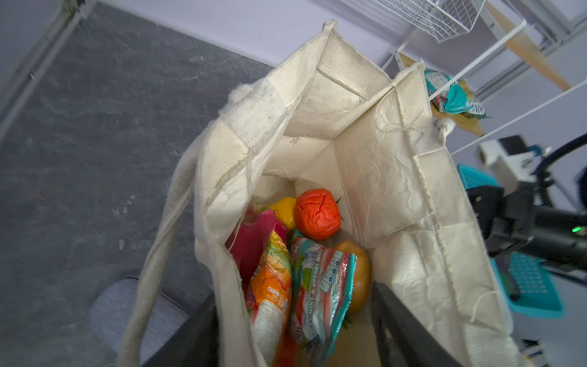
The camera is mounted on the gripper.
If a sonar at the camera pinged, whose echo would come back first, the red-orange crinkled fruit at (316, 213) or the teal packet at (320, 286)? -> The teal packet
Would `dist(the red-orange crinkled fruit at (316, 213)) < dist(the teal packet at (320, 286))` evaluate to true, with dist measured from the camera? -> No
